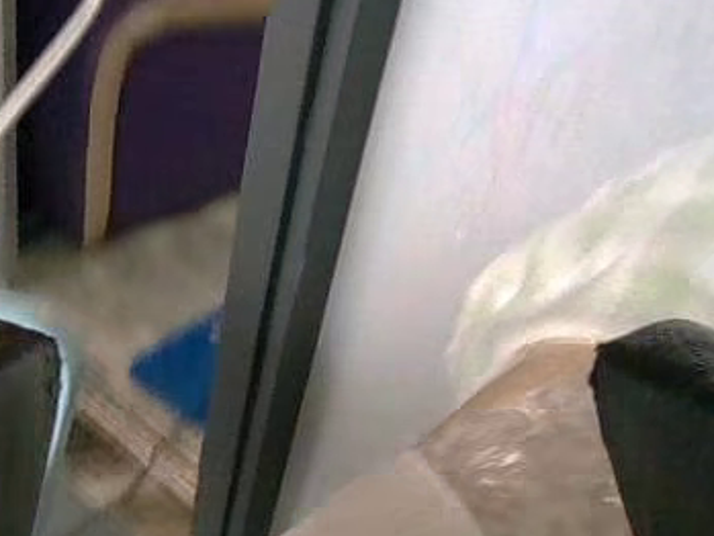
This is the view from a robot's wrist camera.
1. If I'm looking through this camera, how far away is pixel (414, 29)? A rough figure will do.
62 cm
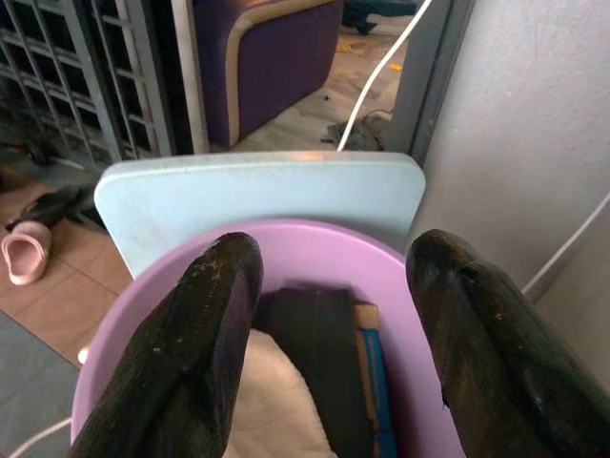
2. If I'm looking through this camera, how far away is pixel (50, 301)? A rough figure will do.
99 cm
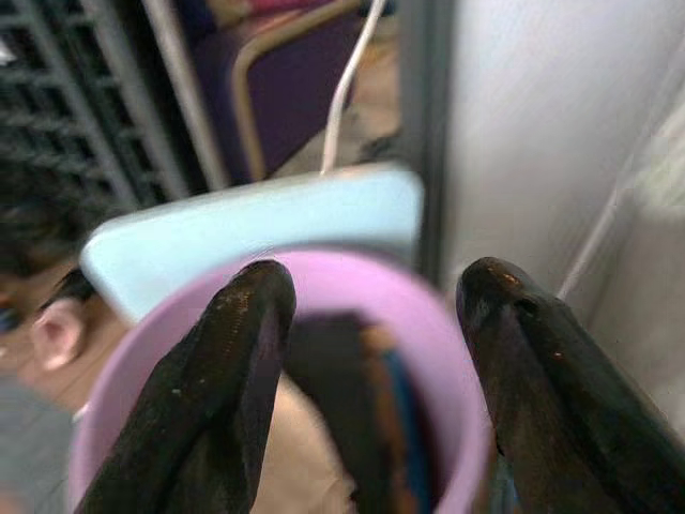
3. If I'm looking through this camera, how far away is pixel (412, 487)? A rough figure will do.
38 cm
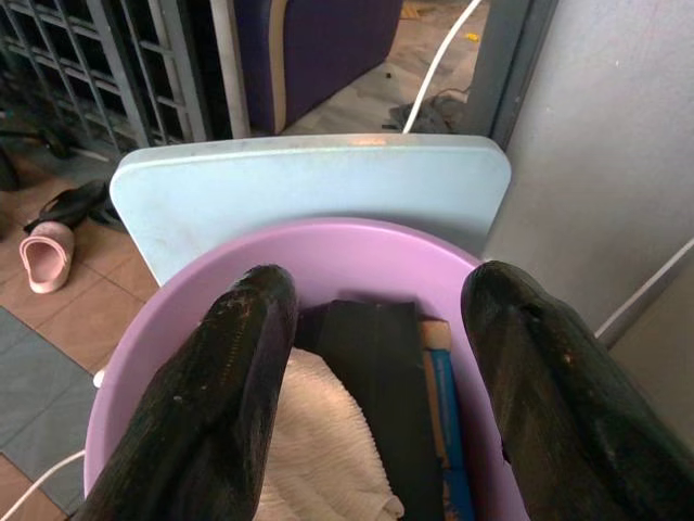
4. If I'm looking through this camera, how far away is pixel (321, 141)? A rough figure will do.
39 cm
